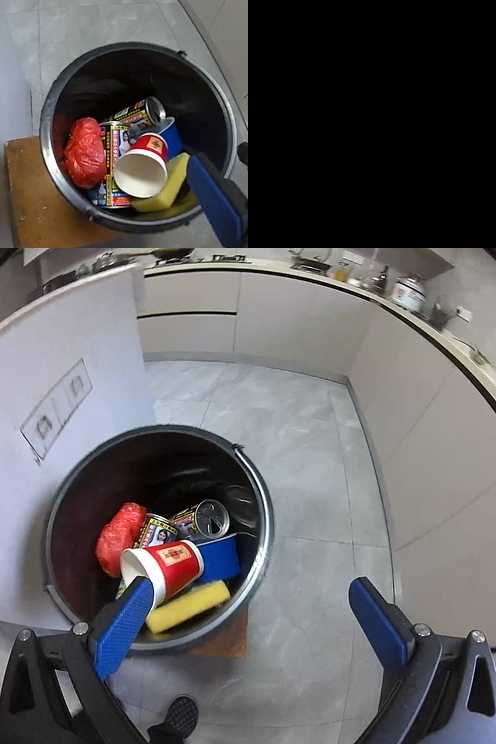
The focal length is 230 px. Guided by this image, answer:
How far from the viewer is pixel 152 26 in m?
1.270

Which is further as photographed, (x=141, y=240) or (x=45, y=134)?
(x=141, y=240)

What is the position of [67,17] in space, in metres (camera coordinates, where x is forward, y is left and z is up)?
(1.189, 0.318, 0.607)

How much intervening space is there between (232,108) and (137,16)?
769 mm

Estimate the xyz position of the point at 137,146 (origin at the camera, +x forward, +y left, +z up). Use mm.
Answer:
(312, -19, -31)

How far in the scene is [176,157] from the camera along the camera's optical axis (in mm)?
367

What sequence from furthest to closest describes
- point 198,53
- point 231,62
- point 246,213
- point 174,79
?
1. point 198,53
2. point 231,62
3. point 174,79
4. point 246,213

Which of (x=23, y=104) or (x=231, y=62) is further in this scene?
(x=231, y=62)

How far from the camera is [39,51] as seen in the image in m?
1.069

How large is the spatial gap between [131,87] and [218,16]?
39.86 inches

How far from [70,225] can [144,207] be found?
0.192 meters

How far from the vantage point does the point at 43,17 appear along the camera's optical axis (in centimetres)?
116.4

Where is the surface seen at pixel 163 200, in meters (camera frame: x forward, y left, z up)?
(0.301, -0.055, -0.105)

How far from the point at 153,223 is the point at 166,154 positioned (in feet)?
0.378

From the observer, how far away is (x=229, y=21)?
1.014 metres

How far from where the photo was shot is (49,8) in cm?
120.2

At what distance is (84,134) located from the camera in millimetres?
333

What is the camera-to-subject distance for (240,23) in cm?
94.3

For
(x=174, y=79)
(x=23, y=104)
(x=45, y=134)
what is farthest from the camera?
(x=23, y=104)

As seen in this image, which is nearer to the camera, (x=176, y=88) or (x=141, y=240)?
(x=176, y=88)

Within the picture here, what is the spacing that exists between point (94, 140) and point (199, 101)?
16.8 cm

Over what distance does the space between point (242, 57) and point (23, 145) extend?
104.1cm

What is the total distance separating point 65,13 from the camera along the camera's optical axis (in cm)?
120.1
